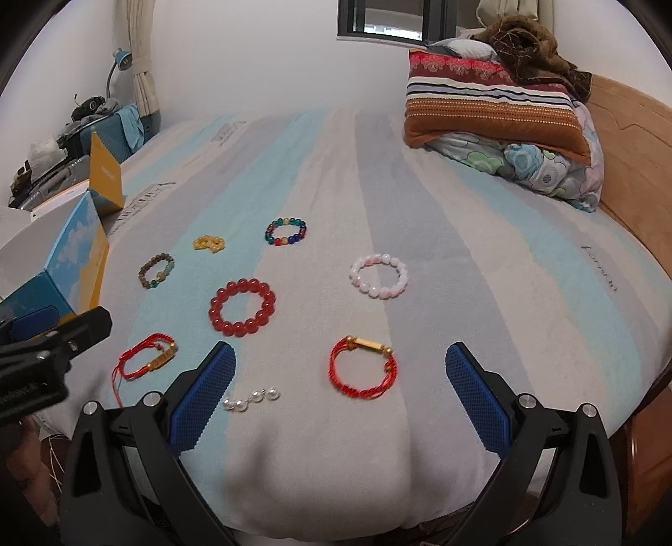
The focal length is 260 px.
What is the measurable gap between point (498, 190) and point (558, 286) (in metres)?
0.398

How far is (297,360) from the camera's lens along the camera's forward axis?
0.224 meters

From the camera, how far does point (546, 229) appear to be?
44.5cm

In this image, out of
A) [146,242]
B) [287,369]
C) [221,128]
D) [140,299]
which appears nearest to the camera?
[287,369]

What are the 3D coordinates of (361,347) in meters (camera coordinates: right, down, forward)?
(0.017, 0.070, 0.236)

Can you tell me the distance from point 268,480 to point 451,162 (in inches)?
35.29

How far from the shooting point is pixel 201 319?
24.7 centimetres

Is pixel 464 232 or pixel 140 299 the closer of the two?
pixel 140 299

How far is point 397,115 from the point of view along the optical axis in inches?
41.20

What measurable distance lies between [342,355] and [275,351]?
0.205ft

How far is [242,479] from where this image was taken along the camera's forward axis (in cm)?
13.9

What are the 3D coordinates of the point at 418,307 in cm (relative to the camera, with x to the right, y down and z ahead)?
(8.2, 3.7, 27.6)

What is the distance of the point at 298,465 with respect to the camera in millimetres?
154

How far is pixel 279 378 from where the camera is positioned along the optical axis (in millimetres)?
209

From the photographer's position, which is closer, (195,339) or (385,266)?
(195,339)

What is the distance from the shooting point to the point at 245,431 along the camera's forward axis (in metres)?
0.169

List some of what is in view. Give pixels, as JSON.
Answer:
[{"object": "red bead bracelet", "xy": [242, 308]}, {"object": "thicker red cord bracelet", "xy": [361, 371]}, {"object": "wooden headboard", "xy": [630, 167]}, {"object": "short pearl strand", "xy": [250, 399]}]

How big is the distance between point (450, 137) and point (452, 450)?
2.865ft
